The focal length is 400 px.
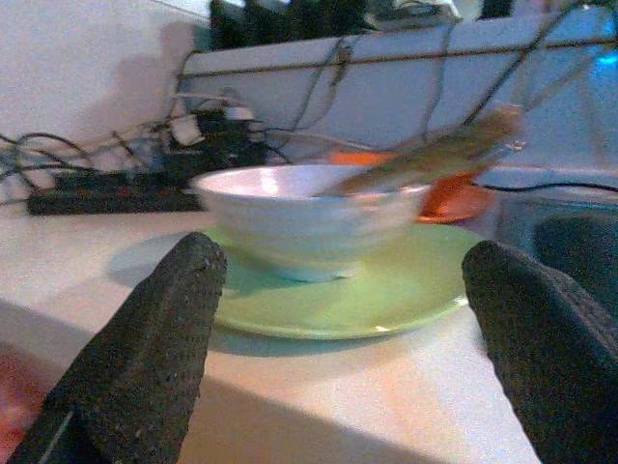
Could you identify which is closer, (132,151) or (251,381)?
(251,381)

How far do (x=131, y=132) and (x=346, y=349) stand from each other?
26.75 inches

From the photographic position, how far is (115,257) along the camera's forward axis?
33.4 centimetres

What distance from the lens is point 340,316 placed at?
21.5cm

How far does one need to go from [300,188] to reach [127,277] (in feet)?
0.50

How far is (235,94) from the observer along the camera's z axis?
2.530 ft

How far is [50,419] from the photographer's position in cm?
5.2

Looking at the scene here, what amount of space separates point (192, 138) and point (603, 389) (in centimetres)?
67.3

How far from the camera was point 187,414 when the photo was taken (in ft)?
0.25

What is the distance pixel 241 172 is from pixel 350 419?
221 mm

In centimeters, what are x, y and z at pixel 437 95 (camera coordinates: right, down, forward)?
(19.2, -20.6, 57.9)

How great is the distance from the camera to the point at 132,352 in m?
0.06

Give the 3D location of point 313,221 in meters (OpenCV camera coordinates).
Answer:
(0.001, -0.005, 0.208)

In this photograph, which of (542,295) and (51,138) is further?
(51,138)

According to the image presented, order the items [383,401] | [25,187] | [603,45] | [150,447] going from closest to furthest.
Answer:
[150,447] → [383,401] → [603,45] → [25,187]

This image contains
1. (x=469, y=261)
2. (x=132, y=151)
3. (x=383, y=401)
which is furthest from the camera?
(x=132, y=151)

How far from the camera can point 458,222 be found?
42.8cm

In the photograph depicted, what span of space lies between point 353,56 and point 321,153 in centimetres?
16.9

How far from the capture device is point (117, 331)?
6.4 cm

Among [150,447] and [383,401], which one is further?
[383,401]

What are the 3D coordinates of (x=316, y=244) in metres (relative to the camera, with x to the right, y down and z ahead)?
(0.003, 0.007, 0.223)

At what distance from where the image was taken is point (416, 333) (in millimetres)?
205

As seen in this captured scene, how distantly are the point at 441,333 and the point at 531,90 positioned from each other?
0.47m
